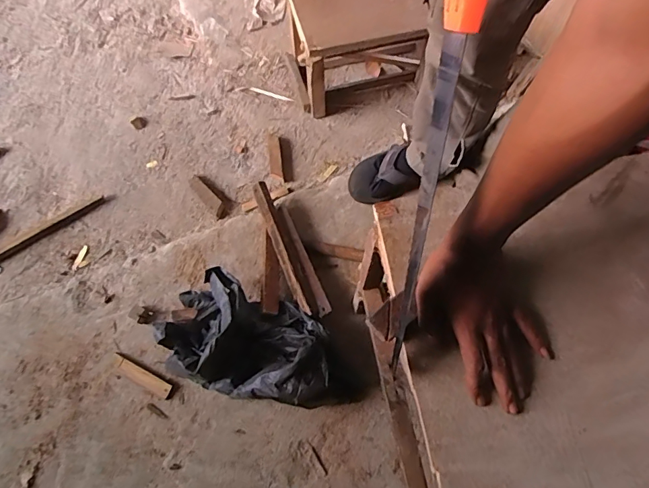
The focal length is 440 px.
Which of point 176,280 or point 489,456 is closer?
point 489,456

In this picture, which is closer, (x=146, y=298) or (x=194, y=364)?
(x=194, y=364)

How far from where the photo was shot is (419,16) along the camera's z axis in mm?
963

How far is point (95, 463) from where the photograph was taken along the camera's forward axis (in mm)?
801

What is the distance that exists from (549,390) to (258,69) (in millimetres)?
1032

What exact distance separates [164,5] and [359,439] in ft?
4.121

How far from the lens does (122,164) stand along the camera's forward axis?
3.491 ft

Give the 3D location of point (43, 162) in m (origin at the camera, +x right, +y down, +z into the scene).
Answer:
(-0.677, -0.195, 1.060)

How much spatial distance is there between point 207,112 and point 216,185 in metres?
0.217

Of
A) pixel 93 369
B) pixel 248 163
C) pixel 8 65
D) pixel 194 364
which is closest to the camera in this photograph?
pixel 194 364

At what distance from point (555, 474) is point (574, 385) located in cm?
8.8

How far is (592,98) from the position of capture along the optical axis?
0.744ft

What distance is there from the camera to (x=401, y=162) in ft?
3.132

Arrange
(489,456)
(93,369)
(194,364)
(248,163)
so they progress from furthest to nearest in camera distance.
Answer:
(248,163) > (93,369) > (194,364) > (489,456)

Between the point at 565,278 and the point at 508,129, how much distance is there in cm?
24.6

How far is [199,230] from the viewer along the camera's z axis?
98.9cm

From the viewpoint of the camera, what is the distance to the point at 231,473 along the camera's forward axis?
79.5 centimetres

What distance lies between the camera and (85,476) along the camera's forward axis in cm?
79.2

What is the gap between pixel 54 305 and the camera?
896 mm

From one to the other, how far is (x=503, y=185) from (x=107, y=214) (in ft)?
3.062

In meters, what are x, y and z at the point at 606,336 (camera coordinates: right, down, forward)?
(0.296, 0.097, 0.463)

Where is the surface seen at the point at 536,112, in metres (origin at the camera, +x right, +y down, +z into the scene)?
(0.132, -0.081, 0.273)
